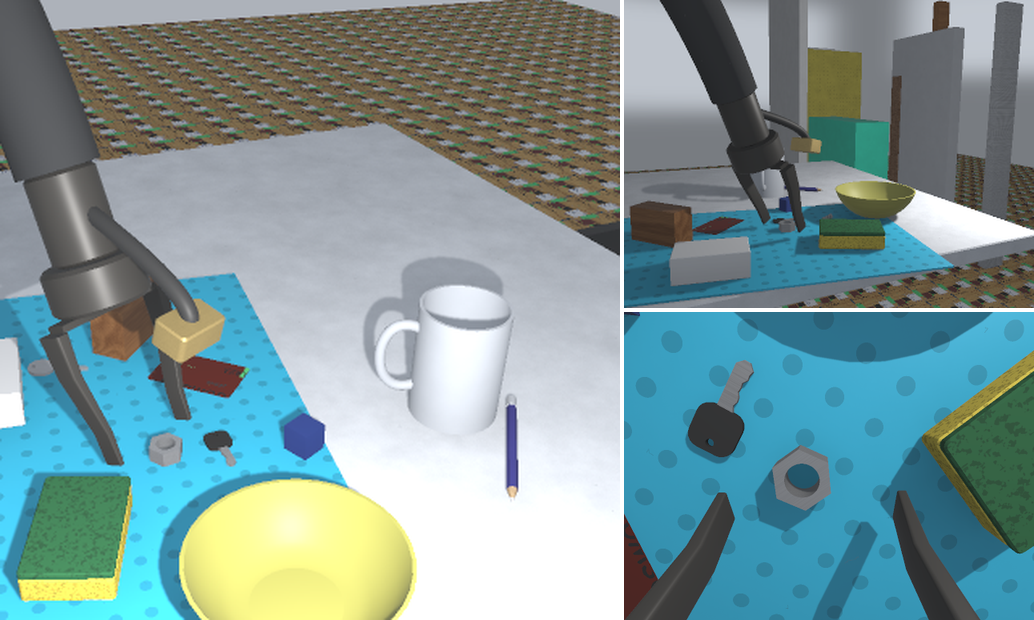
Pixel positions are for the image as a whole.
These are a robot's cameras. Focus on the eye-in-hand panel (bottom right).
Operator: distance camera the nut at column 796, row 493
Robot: 129 millimeters
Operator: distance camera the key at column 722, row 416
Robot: 124 millimeters
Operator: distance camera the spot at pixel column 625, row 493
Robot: 135 millimeters
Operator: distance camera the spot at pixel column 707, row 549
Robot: 102 millimeters
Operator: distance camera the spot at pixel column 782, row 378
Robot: 124 millimeters
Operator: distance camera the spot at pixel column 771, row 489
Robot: 137 millimeters
